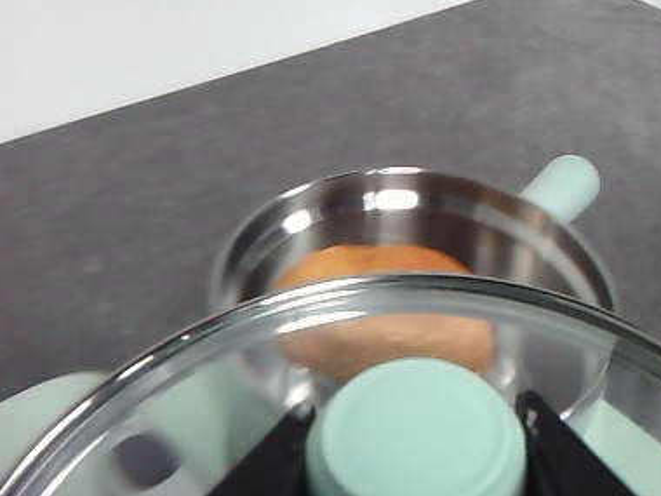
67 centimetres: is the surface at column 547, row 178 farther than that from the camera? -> no
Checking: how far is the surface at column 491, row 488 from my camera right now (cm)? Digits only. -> 9.0
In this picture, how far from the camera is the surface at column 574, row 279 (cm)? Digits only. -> 31.7
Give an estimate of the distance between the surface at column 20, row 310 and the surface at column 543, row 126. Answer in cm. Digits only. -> 43.1
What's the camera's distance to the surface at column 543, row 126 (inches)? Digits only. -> 26.3
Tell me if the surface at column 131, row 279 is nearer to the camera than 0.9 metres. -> yes
